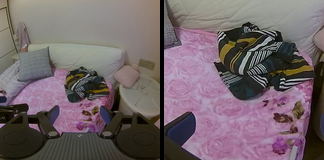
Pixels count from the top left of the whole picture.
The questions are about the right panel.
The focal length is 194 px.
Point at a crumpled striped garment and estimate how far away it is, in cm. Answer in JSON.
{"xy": [261, 58], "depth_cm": 72.6}
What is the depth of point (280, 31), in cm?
87.9
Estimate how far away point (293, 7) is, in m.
0.828
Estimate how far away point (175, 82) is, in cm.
73.7
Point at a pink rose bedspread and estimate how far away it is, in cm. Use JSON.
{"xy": [166, 83], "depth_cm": 73.1}
